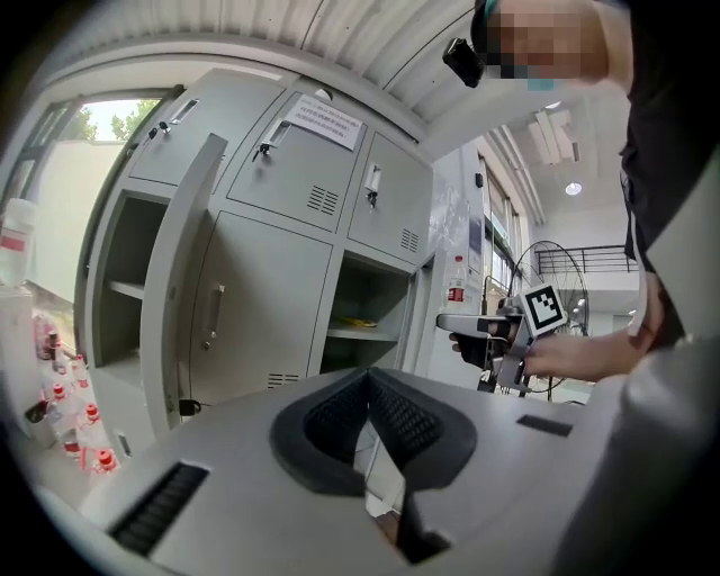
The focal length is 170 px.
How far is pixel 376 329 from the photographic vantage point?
66.6cm

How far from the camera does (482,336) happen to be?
21.2 cm

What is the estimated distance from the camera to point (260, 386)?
311mm

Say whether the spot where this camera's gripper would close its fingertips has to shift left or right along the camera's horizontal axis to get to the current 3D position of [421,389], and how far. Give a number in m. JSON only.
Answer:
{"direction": "right", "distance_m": 0.021}

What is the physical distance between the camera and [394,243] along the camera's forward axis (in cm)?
49.4

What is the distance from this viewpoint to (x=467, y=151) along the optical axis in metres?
1.75

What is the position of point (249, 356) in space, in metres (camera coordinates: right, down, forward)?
(-0.243, 0.149, 0.305)

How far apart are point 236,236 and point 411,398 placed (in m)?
0.39

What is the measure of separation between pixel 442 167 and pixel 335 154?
5.100 feet

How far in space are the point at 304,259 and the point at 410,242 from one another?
334 millimetres

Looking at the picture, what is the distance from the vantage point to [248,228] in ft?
1.00

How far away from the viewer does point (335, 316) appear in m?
0.76

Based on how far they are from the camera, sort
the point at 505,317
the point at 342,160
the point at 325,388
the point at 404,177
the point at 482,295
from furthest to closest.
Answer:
the point at 482,295
the point at 404,177
the point at 342,160
the point at 505,317
the point at 325,388

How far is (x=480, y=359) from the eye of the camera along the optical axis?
0.816ft

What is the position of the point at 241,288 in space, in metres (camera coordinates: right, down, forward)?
(-0.249, 0.005, 0.301)

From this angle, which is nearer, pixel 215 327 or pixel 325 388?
pixel 325 388

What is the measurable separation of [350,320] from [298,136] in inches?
25.28

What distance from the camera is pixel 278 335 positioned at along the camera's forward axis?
0.34 m

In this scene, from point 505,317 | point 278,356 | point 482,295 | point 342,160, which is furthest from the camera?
point 482,295

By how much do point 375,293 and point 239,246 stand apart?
1.862 ft

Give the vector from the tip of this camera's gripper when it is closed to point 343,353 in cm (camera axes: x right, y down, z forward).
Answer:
(-11.2, 29.8, 72.5)

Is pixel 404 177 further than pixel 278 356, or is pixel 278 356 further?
pixel 404 177

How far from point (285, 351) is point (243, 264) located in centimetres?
20.6

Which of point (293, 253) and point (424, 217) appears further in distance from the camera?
point (424, 217)

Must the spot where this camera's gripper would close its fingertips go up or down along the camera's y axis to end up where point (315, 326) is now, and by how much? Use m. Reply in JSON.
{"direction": "down", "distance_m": 0.042}

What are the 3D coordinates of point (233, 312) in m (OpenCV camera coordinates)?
(-0.264, 0.053, 0.292)

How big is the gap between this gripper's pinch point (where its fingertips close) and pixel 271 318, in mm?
302
